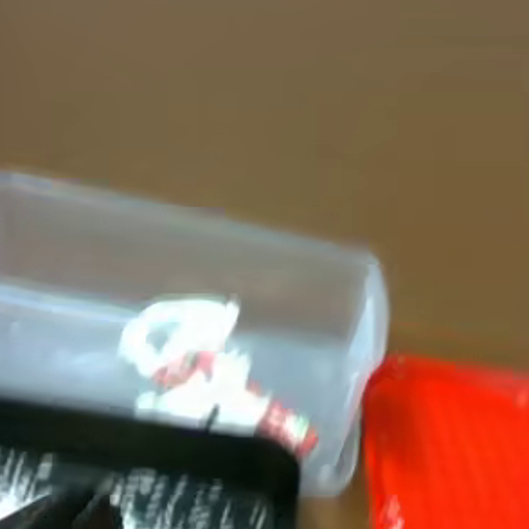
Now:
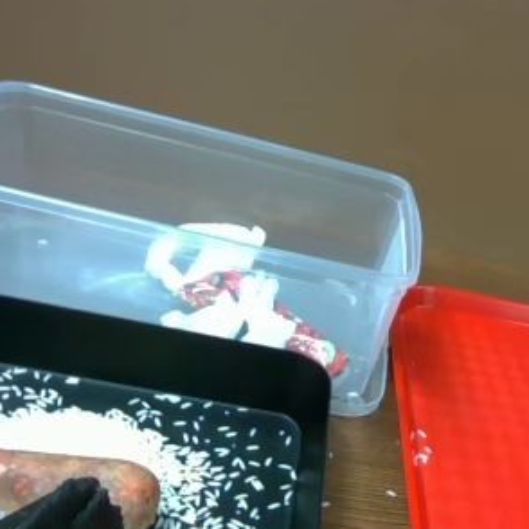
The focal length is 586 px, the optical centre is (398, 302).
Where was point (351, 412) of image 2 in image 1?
[322, 492]
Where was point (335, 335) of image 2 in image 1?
[307, 410]
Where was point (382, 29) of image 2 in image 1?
[349, 115]
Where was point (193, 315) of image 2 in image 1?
[167, 395]
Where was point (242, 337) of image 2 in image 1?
[212, 422]
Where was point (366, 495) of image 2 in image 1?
out of view
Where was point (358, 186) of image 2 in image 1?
[329, 263]
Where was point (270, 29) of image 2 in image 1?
[244, 116]
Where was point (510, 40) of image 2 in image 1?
[469, 122]
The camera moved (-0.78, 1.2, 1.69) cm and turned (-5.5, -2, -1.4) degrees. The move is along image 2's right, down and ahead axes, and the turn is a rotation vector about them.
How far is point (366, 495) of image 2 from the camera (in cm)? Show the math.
In image 1: out of view, so can't triangulate
Estimated depth ≈ 31.9 cm
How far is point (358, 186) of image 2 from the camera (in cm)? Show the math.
In image 1: (329, 263)
Lens distortion: small
With the camera's turn undone = (329, 263) rotated by (5.5, 2, 1.4) degrees = (351, 205)
Parallax in y = 205 − 186 = 19 px
Pixels from centre = 205 − 302 = -97 px
Depth = (focal length × move down − pixels from centre × move ahead) ÷ parallax = (586 × 1.2 − (-97) × 1.69) ÷ 19 = (703.2 − (-163.93)) ÷ 19 = 867.13 ÷ 19 = 45.6 cm
